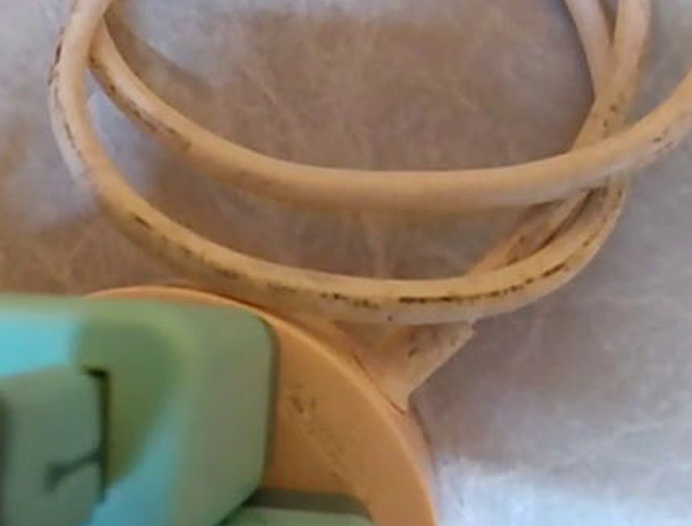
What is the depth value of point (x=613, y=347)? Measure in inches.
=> 5.0
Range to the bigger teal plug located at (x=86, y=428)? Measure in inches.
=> 2.5
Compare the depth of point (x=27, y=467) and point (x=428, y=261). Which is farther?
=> point (x=428, y=261)
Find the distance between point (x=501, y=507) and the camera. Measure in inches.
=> 5.0
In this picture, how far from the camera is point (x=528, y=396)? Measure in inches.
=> 5.0
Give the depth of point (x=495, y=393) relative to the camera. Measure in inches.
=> 5.0
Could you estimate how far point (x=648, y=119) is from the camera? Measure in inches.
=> 4.3
